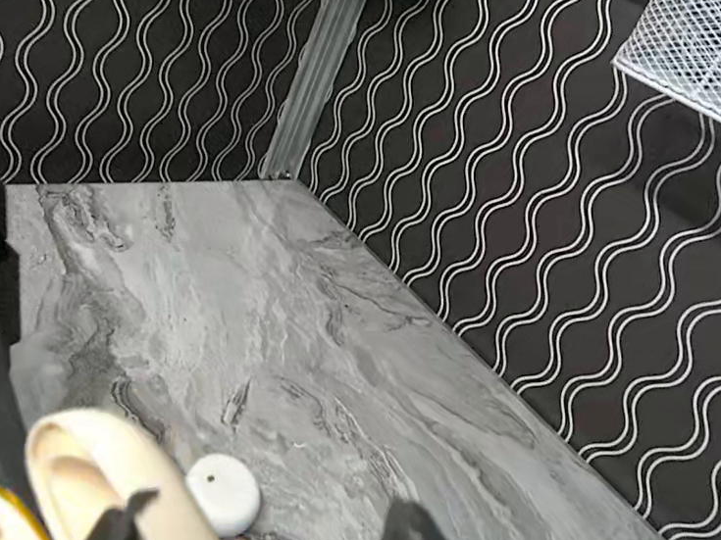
Which one is less deep in the scene, pixel [266, 329] or pixel [536, 8]?
A) pixel [536, 8] B) pixel [266, 329]
B)
What's the distance from my viewpoint to pixel [428, 83]?
A) 78 cm B) 52 cm
A)
How far into the scene is pixel [75, 68], counting from the camera?
A) 234 cm B) 63 cm C) 121 cm
B)
